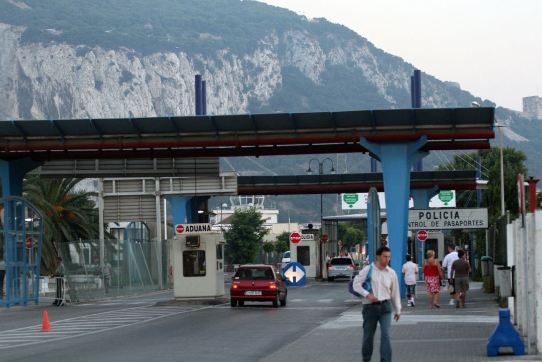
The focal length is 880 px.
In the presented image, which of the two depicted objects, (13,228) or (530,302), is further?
(13,228)

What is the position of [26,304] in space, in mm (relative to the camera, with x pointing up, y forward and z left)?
(-4572, 32344, 9041)

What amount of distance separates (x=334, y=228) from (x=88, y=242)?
37232mm

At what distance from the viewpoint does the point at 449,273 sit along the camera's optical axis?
28.0 metres

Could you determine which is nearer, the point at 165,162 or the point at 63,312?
the point at 63,312

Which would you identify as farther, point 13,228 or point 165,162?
point 165,162

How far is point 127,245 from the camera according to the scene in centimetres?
4234

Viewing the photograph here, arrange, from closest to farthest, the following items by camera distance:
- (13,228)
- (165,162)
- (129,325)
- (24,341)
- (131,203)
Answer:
1. (24,341)
2. (129,325)
3. (13,228)
4. (165,162)
5. (131,203)

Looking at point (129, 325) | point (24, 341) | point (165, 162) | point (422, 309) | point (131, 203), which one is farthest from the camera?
point (131, 203)

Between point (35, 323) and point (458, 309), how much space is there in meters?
12.0

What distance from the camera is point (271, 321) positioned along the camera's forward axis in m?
22.6

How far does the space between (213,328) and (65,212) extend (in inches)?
1170

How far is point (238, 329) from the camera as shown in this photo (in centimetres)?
2006

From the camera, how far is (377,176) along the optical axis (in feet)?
169

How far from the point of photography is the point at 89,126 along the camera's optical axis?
104ft

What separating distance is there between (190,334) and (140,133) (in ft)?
47.0

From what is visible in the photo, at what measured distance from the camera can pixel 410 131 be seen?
30406 mm

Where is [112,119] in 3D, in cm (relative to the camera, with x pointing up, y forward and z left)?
(217, 3089, 561)

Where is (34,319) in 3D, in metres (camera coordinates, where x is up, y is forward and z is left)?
(-4.05, 25.75, 6.96)

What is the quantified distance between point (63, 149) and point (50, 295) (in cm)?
892

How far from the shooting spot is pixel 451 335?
1744 centimetres

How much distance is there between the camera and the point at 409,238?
59.2 meters

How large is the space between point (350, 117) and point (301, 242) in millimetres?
26332
